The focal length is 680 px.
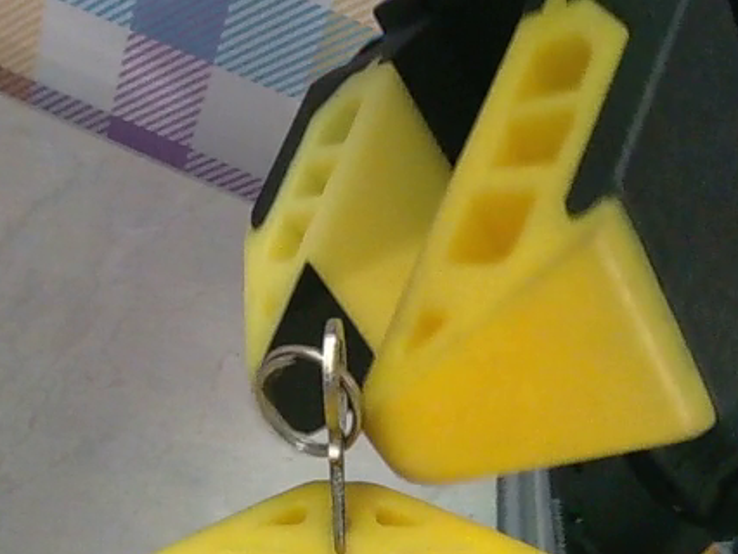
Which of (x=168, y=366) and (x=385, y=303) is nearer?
(x=385, y=303)

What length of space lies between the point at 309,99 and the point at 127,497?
0.241m

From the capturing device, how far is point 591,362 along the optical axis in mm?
75

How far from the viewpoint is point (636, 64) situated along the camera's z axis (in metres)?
0.075

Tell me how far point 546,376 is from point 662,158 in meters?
0.026

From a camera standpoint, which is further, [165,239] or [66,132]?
[66,132]

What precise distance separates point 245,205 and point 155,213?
0.294ft

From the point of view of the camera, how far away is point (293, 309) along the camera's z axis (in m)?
0.105

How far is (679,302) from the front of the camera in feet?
0.248

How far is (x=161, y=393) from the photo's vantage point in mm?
371

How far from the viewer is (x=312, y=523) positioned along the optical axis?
0.078 meters

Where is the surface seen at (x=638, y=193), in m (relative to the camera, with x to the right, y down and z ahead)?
(0.027, -0.009, 0.071)

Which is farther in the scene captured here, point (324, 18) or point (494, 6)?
point (324, 18)

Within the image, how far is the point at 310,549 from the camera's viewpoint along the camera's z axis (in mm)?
72

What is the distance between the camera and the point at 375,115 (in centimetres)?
11.7

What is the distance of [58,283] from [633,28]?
403mm

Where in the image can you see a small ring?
[304,397]

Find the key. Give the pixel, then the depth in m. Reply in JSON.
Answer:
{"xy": [333, 435], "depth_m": 0.084}

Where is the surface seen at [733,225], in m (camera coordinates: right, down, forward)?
(0.043, -0.006, 0.083)
